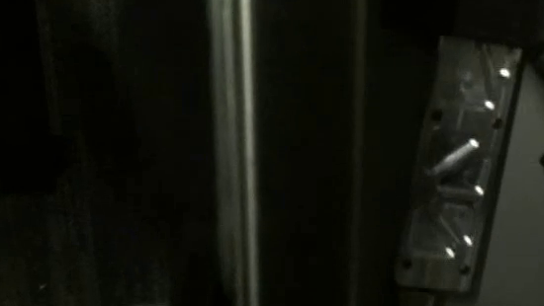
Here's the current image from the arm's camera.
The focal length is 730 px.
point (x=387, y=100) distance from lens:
18.2 centimetres
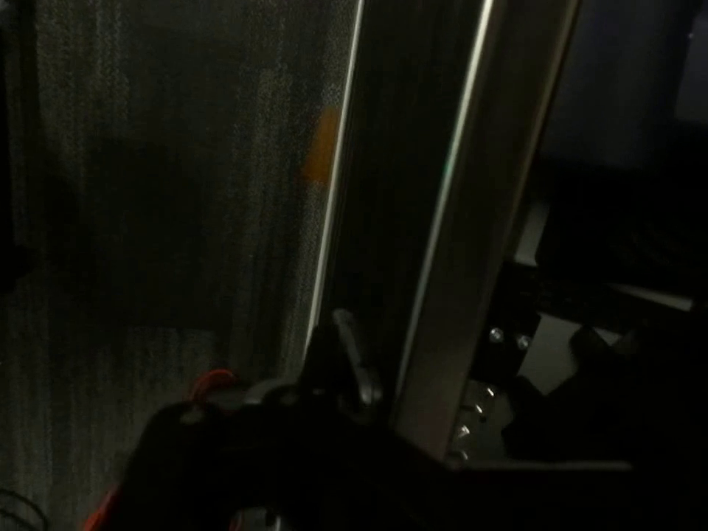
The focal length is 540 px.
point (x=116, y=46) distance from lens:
87.8 centimetres
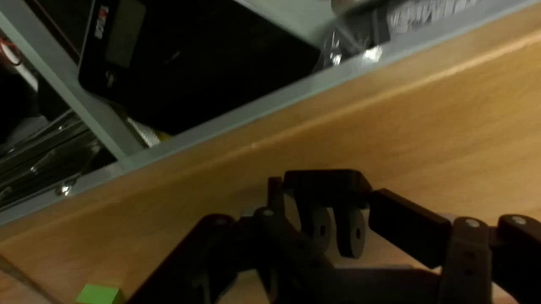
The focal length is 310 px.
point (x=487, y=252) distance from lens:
9.2 centimetres
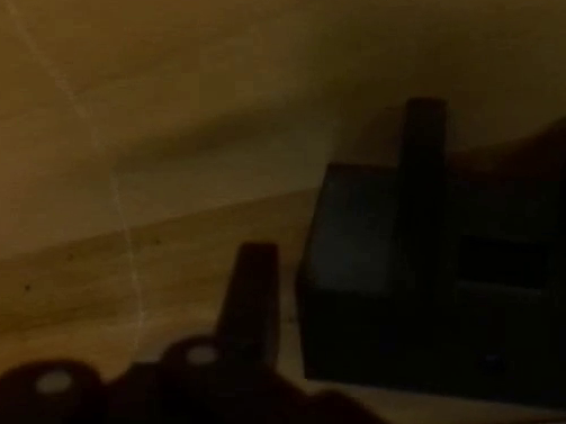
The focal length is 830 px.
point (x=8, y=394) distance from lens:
10.9 centimetres
